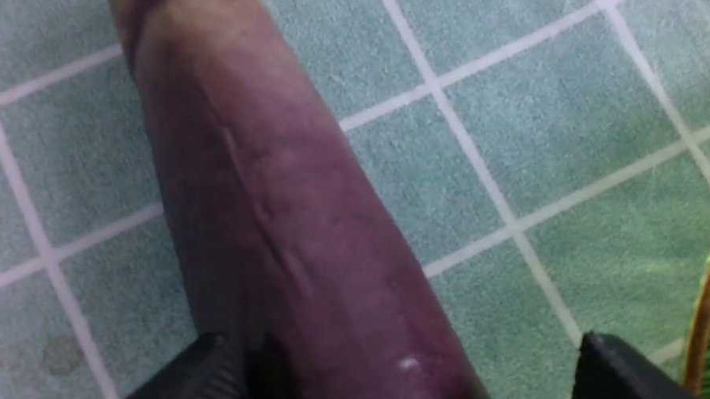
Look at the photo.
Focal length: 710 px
How far is the eggplant at (296, 245) away from pixel (469, 239)? Measure in m.
Answer:
About 0.059 m, straight-line.
How far is it from pixel (9, 53) over to pixel (425, 37)? Measure in m.
Answer:
It's about 0.092 m.
What's the camera depth reading for the eggplant at (296, 245)? Measure in m.
Answer:
About 0.106 m.
